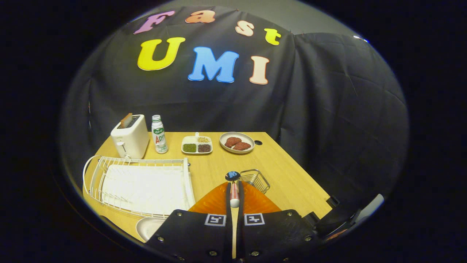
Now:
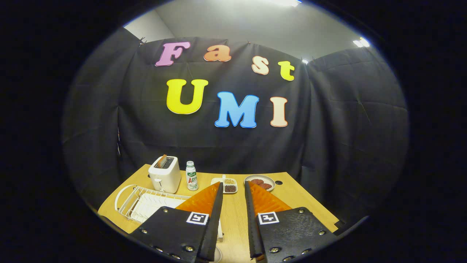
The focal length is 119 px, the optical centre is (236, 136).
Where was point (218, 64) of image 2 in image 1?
[199, 25]
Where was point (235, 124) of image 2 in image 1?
[210, 78]
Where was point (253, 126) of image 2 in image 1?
[230, 81]
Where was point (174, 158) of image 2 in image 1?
[140, 116]
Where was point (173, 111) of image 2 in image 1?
[143, 68]
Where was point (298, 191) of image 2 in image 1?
[280, 154]
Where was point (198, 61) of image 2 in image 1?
[179, 24]
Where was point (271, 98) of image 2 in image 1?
[252, 57]
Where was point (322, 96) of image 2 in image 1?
[308, 62]
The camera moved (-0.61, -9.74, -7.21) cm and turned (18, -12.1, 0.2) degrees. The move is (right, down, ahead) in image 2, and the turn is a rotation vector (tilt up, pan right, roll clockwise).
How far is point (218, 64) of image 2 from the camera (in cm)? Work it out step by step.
Match in image 1: (199, 25)
Lens distortion: too large to triangulate
Depth by eye ≈ 78.3 cm
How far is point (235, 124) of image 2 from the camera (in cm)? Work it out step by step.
Match in image 1: (210, 78)
Lens distortion: too large to triangulate
Depth by eye ≈ 91.5 cm
